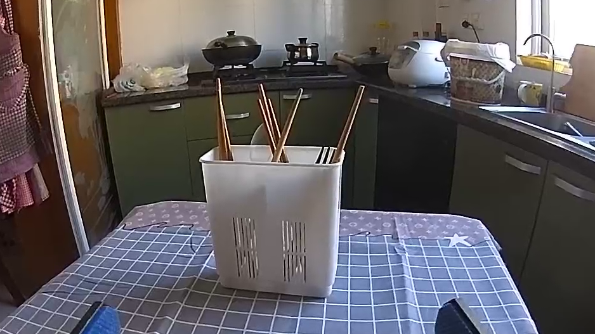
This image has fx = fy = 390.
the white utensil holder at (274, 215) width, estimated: 13.6 cm.
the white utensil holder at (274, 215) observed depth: 39.5 cm.
